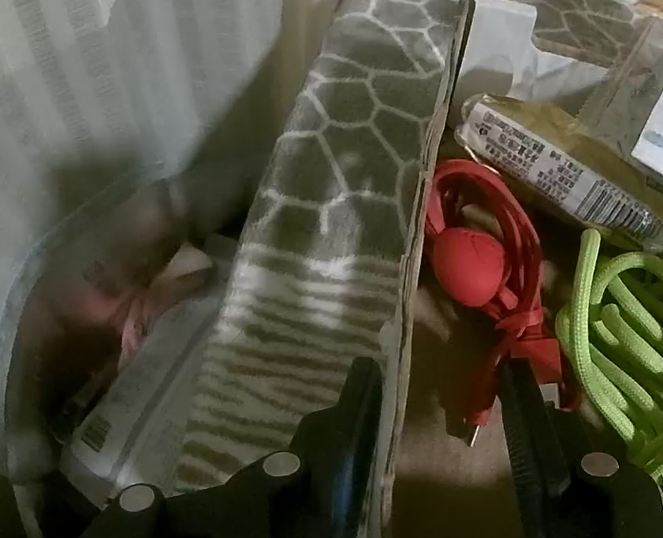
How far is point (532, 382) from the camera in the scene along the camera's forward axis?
0.097 meters

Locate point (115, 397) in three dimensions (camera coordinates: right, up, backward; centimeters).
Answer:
(-20.7, -11.8, -41.6)

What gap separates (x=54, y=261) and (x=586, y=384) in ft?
1.269

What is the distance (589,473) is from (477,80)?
0.474ft

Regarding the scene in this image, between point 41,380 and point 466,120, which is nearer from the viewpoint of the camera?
point 466,120

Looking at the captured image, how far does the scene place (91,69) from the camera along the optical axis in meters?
0.278

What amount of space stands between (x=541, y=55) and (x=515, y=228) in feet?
0.234

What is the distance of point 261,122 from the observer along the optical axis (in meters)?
0.445

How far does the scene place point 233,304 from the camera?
163 millimetres

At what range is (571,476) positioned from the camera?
69mm

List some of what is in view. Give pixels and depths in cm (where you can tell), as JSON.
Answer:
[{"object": "red cable", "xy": [485, 246]}, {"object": "barcoded packet", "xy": [564, 168], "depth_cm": 12.3}]

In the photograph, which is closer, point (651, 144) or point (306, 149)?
point (651, 144)

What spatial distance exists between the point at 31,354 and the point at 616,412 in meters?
0.414

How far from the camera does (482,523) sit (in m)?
0.123

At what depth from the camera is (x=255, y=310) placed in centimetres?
16.2

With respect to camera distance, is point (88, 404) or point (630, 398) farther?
point (88, 404)

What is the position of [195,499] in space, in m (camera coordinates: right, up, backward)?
(-0.027, -0.042, -0.081)

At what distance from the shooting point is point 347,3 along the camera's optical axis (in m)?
0.239
